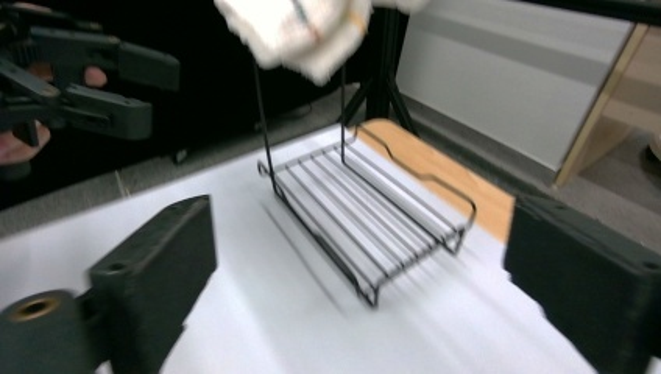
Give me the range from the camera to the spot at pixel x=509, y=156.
About 1.438 m.
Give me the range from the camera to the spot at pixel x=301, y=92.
About 1.727 m.
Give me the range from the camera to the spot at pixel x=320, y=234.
About 0.374 m.
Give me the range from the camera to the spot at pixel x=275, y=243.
About 0.365 m.
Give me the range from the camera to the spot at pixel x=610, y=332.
About 0.066 m.
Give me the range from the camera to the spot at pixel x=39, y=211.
About 1.250 m.
